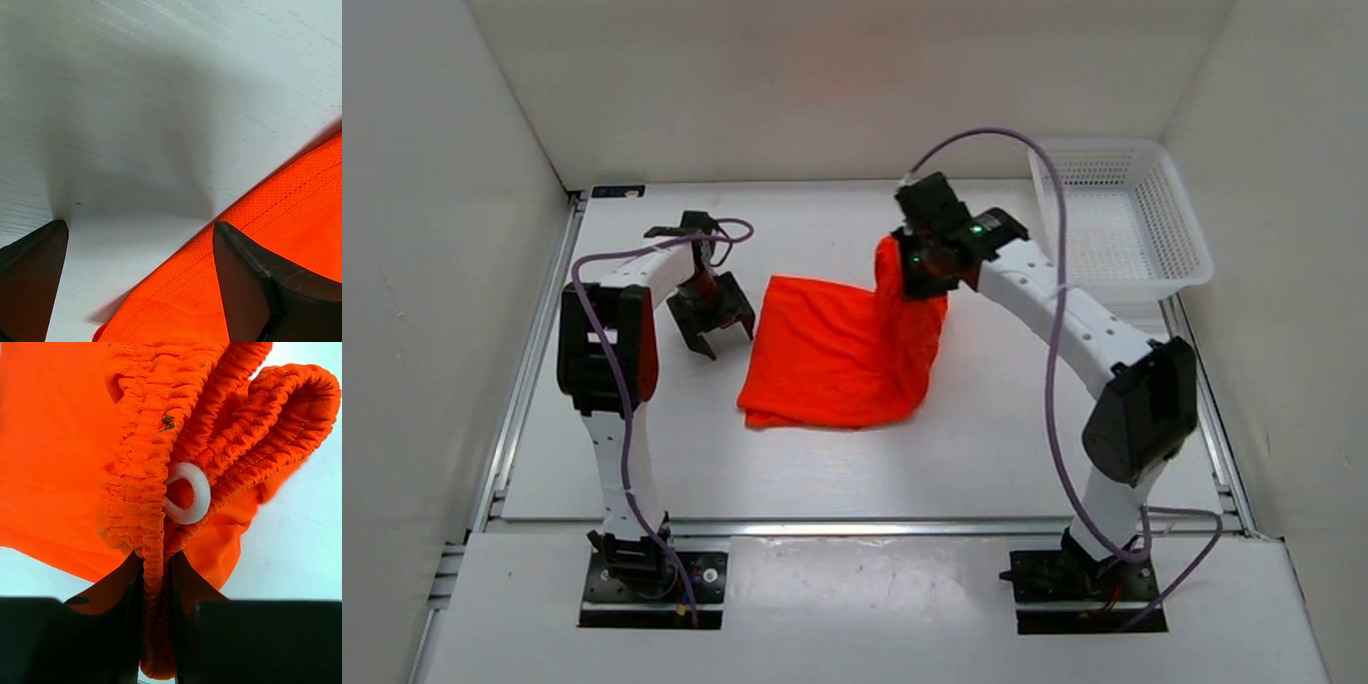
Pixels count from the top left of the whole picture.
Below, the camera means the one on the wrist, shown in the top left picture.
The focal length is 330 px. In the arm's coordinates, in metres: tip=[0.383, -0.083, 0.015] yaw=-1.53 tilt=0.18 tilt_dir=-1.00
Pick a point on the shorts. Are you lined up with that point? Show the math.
Shorts: pixel (173, 322)
Going straight down, the gripper lands at: (137, 221)
Offset right in the image ≈ 0.019 m
Offset up in the image ≈ -0.097 m
Image right, in the arm's axes = (cos(yaw), sin(yaw)) = (cos(-1.53), sin(-1.53)) = (0.041, -0.999)
Image up, in the arm's axes = (-sin(yaw), cos(yaw)) = (0.999, 0.041)
Move = offset right × image right + offset up × image up = 0.019 × (0.041, -0.999) + (-0.097) × (0.999, 0.041) = (-0.096, -0.023) m
Goal = tip + move = (0.383, -0.083) + (-0.096, -0.023) = (0.287, -0.106) m
Distance to move = √((-0.096)² + (-0.023)²) = 0.099 m
Lined up (within 0.02 m)? 0.099 ≥ 0.02, so no
